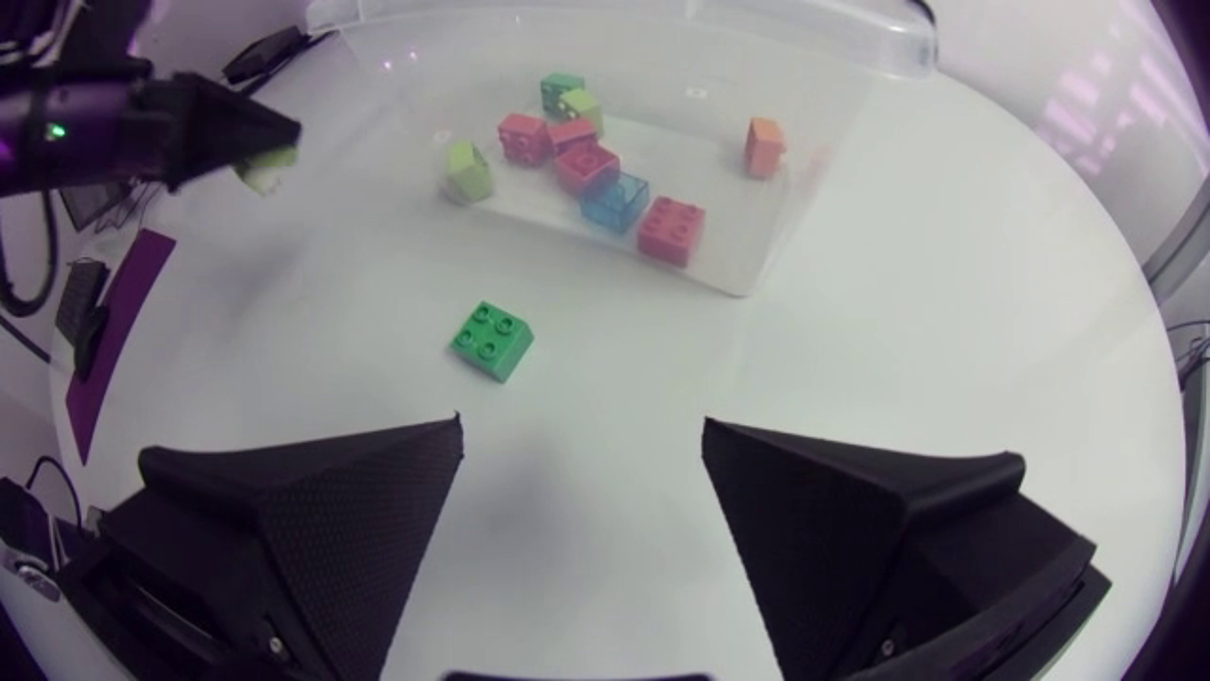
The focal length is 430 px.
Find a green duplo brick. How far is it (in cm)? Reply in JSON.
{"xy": [494, 339], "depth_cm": 22.0}
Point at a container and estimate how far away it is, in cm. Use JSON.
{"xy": [435, 44], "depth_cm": 15.8}
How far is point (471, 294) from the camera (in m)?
0.260
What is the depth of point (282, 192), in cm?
35.8
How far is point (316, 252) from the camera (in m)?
0.301
